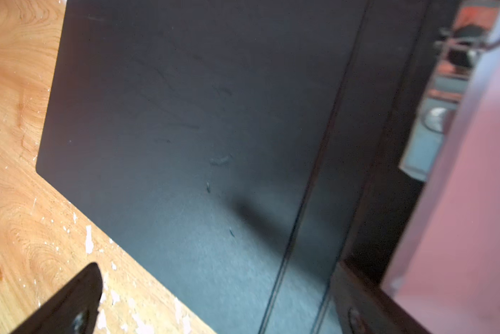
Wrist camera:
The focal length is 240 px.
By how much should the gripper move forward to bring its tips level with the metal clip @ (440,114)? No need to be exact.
16 millimeters

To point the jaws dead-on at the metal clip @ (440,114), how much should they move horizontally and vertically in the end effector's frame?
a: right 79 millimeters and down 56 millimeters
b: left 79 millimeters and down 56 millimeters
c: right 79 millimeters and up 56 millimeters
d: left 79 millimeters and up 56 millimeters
c

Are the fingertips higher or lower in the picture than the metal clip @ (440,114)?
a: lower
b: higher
a

